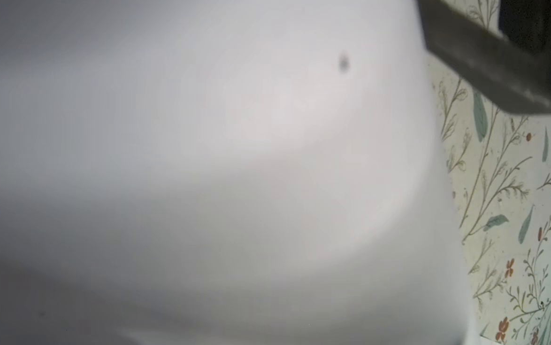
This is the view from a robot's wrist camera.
the surface at (47, 277) camera depth: 0.083m.
closer to camera (the surface at (533, 259) vs the surface at (200, 327)): The surface at (200, 327).
point-to-point distance the surface at (530, 216)–the surface at (200, 327): 0.248m.
the surface at (516, 42) vs the surface at (454, 215) closest: The surface at (516, 42).
the surface at (5, 92) depth estimate: 0.079m.
the surface at (530, 216) observed depth: 0.213m.
